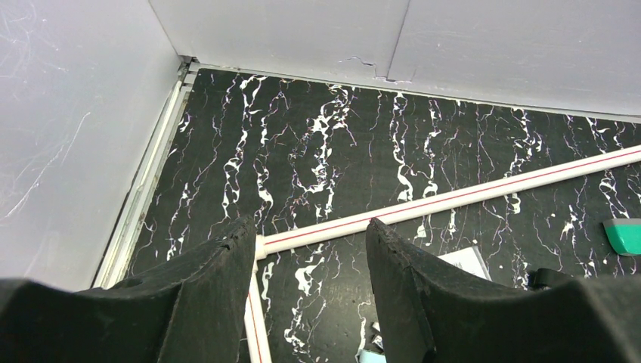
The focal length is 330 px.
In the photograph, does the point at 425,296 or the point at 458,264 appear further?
the point at 458,264

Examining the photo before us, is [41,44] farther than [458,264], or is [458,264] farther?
[458,264]

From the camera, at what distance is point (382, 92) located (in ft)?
1.933

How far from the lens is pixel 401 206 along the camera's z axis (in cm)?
48.4

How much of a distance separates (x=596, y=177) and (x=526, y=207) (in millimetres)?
139

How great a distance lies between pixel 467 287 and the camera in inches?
2.76

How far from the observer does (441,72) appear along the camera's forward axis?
55.8cm

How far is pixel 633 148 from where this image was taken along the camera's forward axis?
53.0cm

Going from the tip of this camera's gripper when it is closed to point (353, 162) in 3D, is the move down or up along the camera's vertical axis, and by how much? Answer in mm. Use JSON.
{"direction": "up", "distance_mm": 53}

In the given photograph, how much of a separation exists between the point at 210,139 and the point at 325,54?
0.805 feet

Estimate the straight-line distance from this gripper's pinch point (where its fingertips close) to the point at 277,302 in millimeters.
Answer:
340

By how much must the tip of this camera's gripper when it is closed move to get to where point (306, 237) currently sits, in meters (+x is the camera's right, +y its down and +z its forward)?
(-0.009, 0.058, 0.316)

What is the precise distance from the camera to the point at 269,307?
450 millimetres

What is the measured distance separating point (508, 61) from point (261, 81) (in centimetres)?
41.6

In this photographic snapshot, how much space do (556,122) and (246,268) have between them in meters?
0.644

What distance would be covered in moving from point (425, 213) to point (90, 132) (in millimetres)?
495

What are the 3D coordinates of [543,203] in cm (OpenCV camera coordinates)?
(35.9, 3.0, 50.7)

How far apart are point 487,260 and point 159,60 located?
0.636 metres

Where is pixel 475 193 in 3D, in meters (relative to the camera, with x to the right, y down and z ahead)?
(0.247, 0.014, 0.498)

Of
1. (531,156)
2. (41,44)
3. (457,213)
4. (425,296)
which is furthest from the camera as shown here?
(531,156)

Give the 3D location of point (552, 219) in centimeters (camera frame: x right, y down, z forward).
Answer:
(36.8, 5.4, 49.8)

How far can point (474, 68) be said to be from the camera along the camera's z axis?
53.9 centimetres

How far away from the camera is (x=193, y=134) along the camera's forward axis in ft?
1.818

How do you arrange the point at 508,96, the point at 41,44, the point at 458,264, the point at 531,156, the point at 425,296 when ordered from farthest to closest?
the point at 508,96, the point at 531,156, the point at 458,264, the point at 41,44, the point at 425,296

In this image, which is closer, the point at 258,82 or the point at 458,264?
the point at 458,264

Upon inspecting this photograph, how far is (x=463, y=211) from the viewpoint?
19.80 inches

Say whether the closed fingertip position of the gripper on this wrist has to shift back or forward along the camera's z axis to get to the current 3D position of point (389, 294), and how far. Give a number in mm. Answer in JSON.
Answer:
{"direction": "back", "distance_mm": 46}
